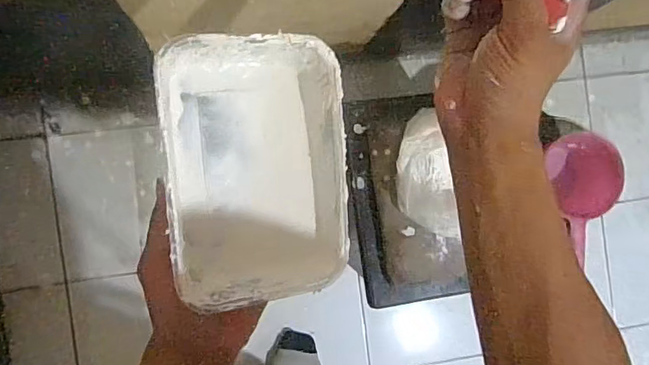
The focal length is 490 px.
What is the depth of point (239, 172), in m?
0.286
